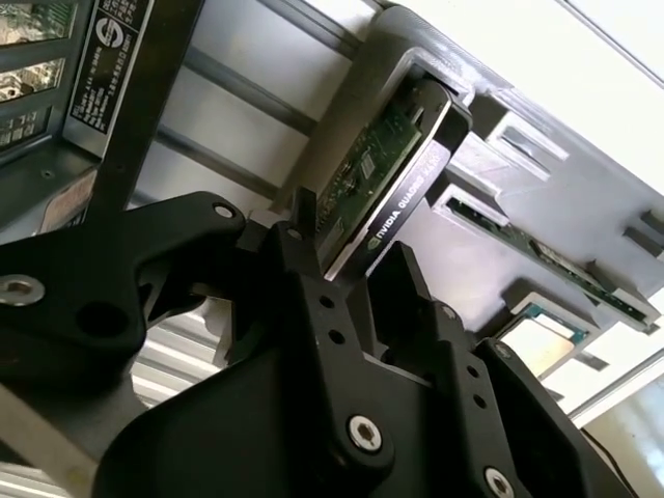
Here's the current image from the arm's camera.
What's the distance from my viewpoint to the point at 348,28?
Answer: The point at 348,28 sits about 173mm away.
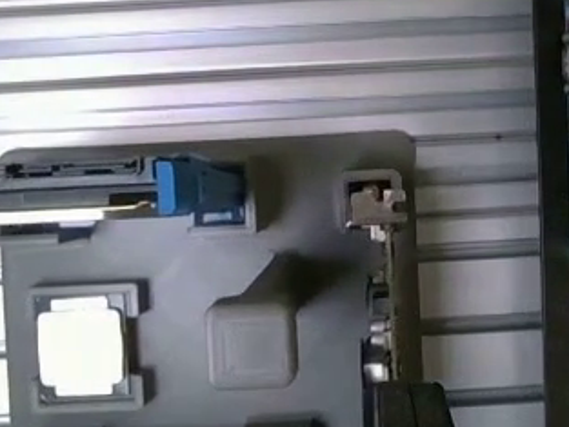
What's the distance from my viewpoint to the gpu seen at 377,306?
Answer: The gpu seen at 377,306 sits about 305mm away.
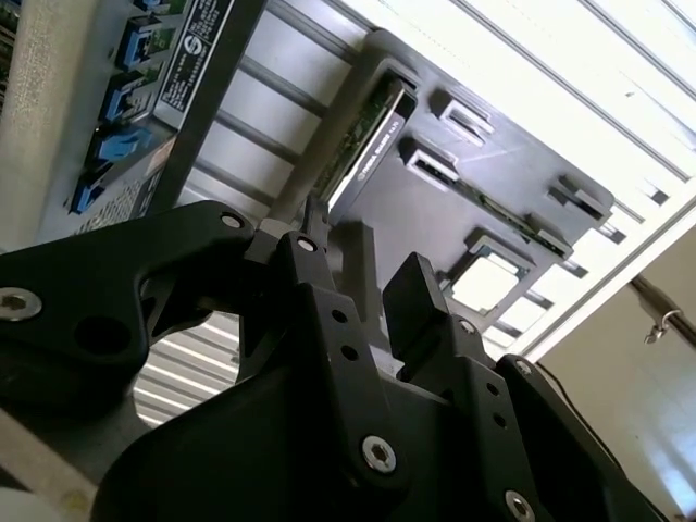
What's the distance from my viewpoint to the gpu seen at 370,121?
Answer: The gpu seen at 370,121 sits about 227mm away.
